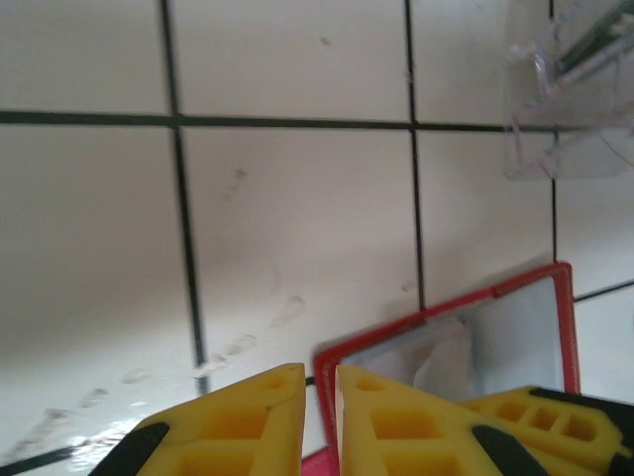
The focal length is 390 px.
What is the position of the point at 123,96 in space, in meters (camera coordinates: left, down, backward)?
(0.059, -0.044, -0.120)

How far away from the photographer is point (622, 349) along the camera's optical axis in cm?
26.2

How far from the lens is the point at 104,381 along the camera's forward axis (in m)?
0.122

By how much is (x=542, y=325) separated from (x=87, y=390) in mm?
217

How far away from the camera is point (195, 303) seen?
0.439 feet

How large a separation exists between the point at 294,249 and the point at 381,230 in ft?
0.134

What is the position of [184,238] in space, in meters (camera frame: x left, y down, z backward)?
(0.044, -0.001, -0.131)

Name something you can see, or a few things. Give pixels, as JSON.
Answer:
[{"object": "clear plastic box", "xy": [570, 89]}]

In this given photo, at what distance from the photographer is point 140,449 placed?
0.057 meters

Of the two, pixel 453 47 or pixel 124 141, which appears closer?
pixel 124 141

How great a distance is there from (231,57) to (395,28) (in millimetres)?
75

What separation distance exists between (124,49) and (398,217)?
0.390 ft

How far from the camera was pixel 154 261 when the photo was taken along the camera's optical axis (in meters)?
0.127

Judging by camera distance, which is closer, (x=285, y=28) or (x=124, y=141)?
(x=124, y=141)

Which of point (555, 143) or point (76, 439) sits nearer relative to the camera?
point (76, 439)

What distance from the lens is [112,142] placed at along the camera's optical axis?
120 millimetres

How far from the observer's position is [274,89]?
0.142m

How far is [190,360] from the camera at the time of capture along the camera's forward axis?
5.28 inches
